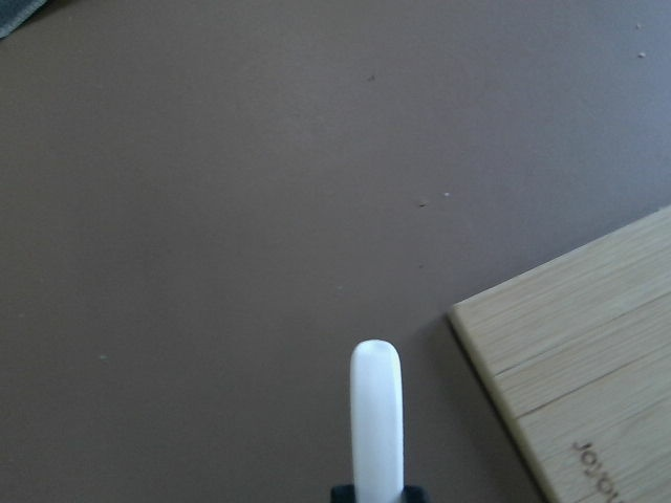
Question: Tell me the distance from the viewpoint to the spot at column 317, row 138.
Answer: 310 millimeters

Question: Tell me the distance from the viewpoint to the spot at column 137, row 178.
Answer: 307 millimeters

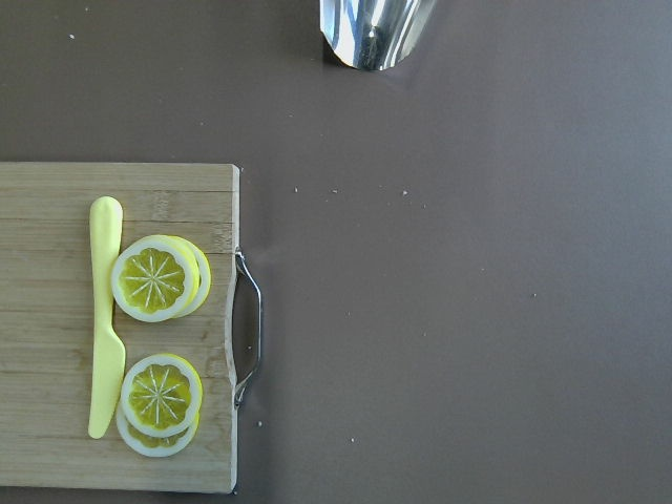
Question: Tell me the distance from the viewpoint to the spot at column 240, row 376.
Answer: 364 millimeters

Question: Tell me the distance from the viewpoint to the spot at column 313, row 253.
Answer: 364 millimeters

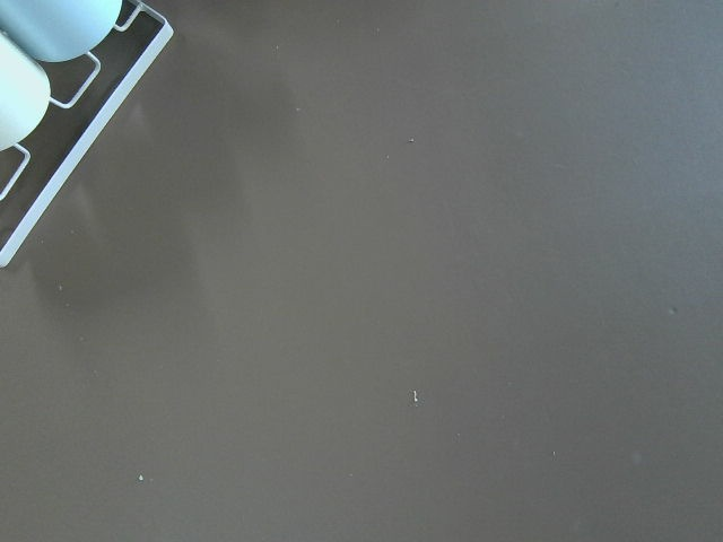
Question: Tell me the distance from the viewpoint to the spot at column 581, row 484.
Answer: 377 millimeters

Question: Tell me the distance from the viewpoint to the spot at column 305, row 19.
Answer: 405 millimeters

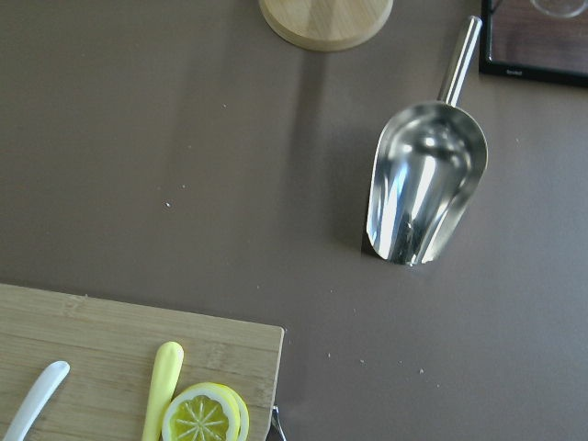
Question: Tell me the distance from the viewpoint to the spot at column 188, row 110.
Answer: 445 millimeters

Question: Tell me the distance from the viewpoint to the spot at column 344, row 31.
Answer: 458 millimeters

